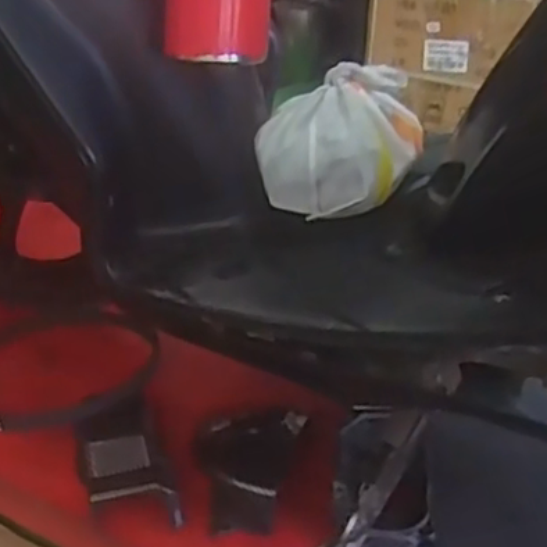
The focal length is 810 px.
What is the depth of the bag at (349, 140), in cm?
77.1
